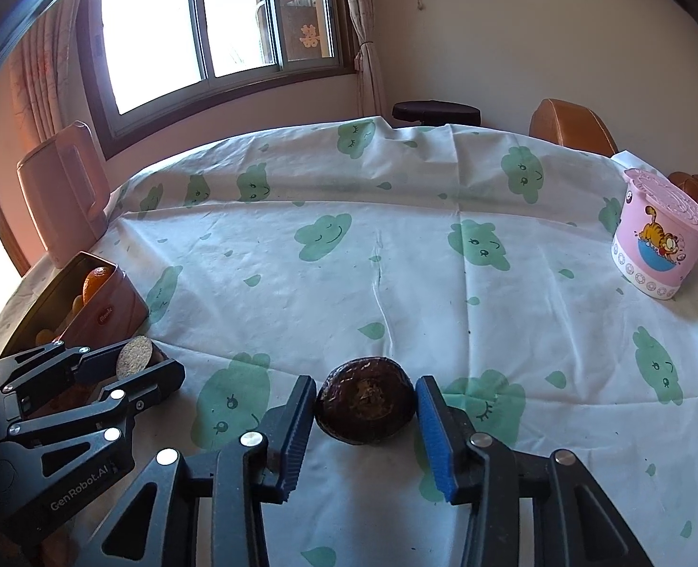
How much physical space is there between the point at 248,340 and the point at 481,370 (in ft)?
0.430

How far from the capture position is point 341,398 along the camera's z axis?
0.109 meters

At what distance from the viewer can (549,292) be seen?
0.164 meters

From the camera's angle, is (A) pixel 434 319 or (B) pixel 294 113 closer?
(A) pixel 434 319

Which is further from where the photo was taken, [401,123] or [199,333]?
[401,123]

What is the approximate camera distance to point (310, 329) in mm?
166

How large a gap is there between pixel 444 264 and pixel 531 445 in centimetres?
12.9

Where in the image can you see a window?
[194,33]

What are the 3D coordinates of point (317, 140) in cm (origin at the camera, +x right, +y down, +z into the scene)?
(-3.6, -16.0, 29.8)

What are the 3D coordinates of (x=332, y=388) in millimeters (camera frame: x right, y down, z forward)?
(-7, 42, 113)

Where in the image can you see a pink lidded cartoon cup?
(660, 242)

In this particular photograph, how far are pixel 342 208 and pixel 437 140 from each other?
0.123 m

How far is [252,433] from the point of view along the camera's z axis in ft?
0.248

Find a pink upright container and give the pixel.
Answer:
[63, 190]

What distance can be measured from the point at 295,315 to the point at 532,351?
140 millimetres

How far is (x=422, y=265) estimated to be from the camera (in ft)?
0.638

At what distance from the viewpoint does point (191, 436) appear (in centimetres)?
12.2

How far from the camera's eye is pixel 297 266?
212mm

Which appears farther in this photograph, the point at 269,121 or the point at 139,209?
the point at 269,121

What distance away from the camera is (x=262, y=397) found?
0.448 ft
